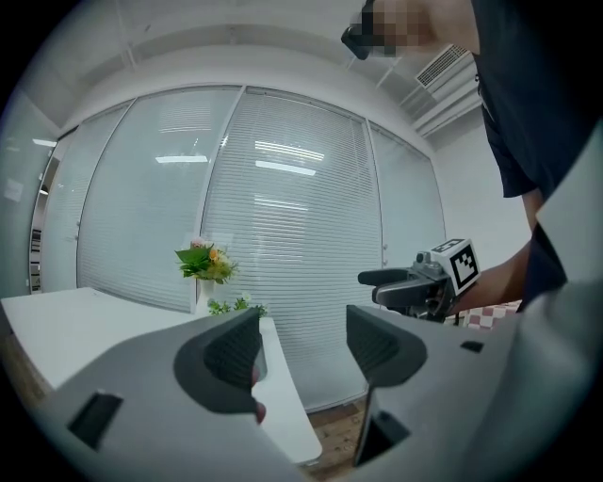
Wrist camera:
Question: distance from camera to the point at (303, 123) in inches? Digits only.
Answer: 30.7

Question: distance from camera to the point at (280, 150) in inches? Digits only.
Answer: 28.1

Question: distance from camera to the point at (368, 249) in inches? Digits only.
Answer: 31.2

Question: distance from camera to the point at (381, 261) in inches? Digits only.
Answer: 31.8

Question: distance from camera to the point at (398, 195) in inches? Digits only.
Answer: 36.3

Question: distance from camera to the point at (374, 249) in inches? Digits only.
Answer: 31.6

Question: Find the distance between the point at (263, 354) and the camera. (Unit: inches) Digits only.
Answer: 12.7

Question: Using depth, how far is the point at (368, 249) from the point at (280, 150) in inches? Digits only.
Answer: 30.3

